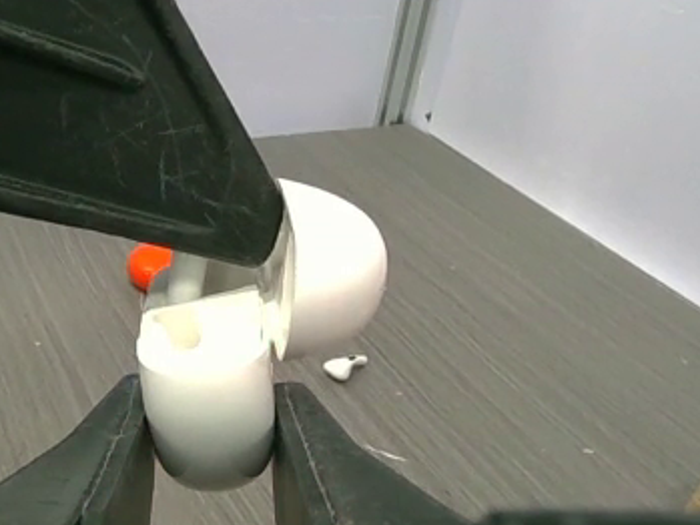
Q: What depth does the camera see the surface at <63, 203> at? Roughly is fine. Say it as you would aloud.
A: one hundred thirteen millimetres
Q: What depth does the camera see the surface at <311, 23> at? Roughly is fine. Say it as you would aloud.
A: eight hundred thirty-seven millimetres
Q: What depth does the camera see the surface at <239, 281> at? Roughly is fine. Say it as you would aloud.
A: one hundred thirty-three millimetres
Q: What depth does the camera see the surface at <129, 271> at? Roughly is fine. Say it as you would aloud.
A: five hundred thirty-four millimetres
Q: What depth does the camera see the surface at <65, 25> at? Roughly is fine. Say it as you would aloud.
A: one hundred nine millimetres
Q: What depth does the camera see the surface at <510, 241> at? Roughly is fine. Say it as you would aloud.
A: six hundred ninety-five millimetres
